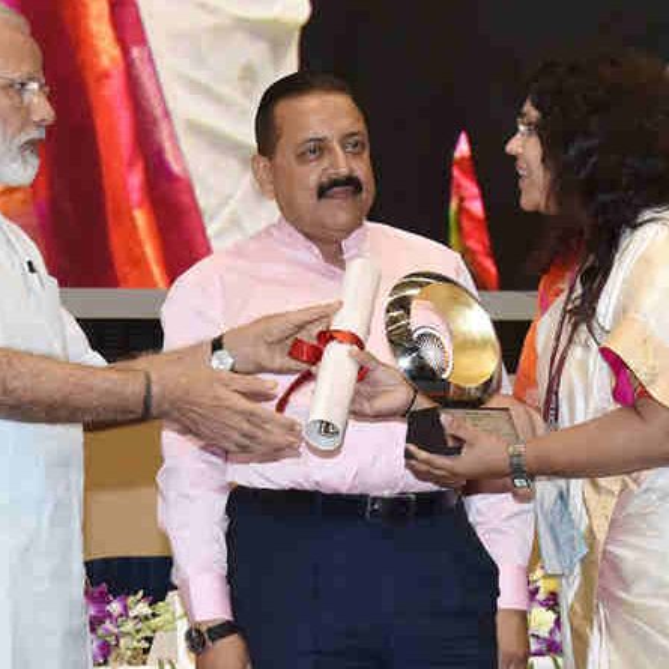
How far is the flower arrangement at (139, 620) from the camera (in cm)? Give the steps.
Edges: (88, 615), (180, 615)
Physical span ≈ 20.4 cm
Span in pixels = 180 − 88 = 92 px
Focal length ≈ 1620 px
Depth = focal length × physical span ÷ span in pixels = 1620 × 20.4 ÷ 92 = 359.2 cm
